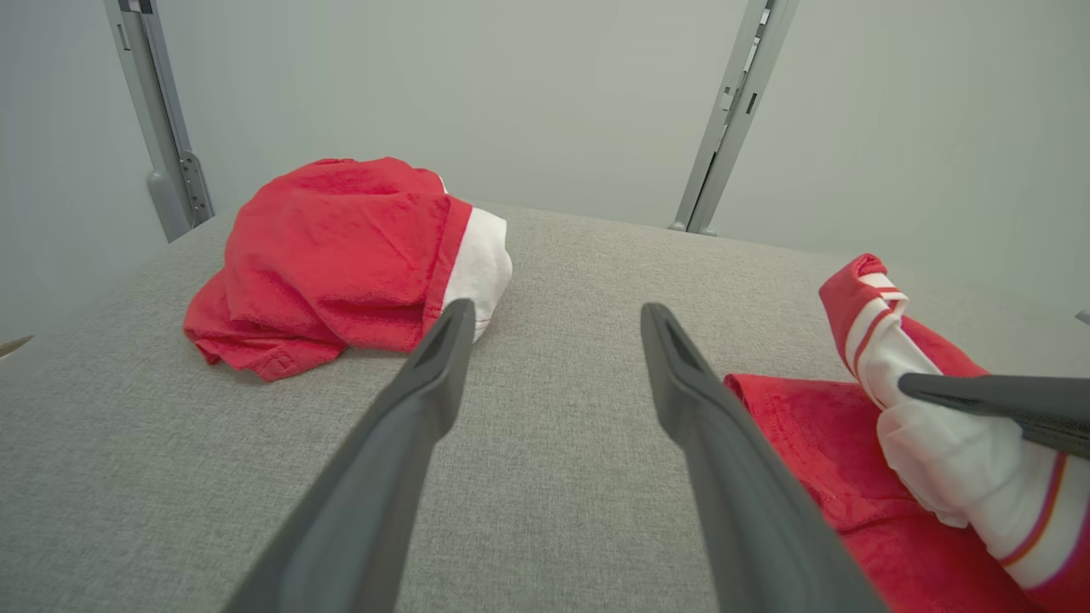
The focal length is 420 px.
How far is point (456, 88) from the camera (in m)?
0.726
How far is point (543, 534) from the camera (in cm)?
18.4
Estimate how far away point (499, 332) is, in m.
0.279
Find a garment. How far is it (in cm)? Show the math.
Position in the image: (358, 249)
Edges: (199, 290), (505, 227)
Size in pixels = √((505 − 199)² + (290 − 227)²) = 312 px
Actual size ≈ 19.6 cm
Distance from the camera = focal length × actual size / size in pixels = 420 × 19.6 / 312 = 26.4 cm
